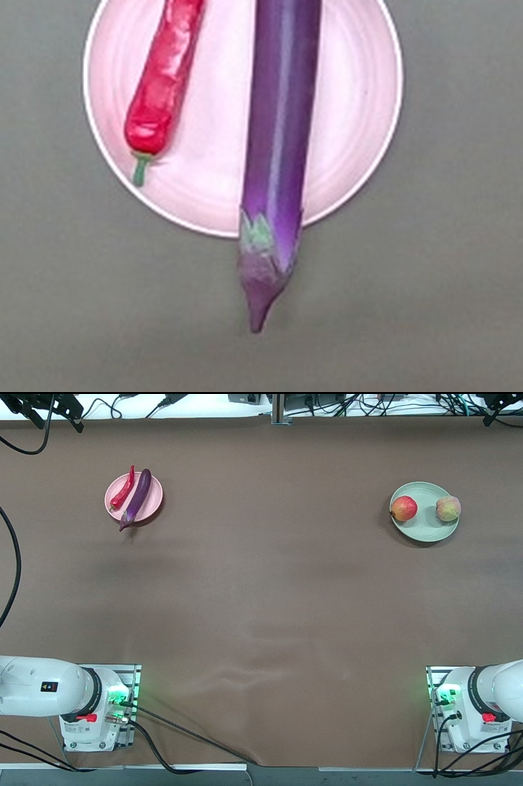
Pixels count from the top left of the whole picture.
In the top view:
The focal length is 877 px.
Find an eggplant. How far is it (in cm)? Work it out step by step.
Location: (280, 84)
Edge pixels: (249, 117), (312, 121)
Size in the image = sqrt((312 - 249)^2 + (121 - 117)^2) = 63 px
True size ≈ 3.6 cm
Distance from the camera = focal length * true size / size in the image = 877 * 3.6 / 63 = 50.1 cm
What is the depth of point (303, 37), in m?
0.498
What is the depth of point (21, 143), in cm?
56.2
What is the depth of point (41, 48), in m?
0.557
